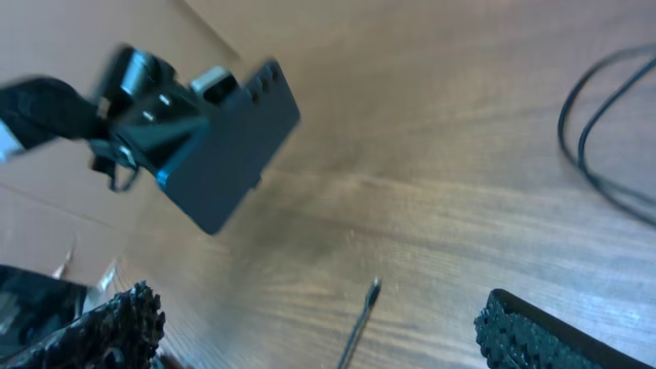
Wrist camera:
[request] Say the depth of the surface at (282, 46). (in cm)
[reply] The camera is 86.4cm from the surface at (282, 46).
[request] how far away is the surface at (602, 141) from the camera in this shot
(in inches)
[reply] Depth: 12.1in.
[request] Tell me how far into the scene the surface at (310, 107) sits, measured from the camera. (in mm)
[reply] Depth: 649mm.
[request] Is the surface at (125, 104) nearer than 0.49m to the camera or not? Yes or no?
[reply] yes
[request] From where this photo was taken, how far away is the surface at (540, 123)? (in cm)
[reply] Maybe 35.2cm.
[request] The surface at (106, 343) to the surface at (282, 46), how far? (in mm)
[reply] approx 886mm
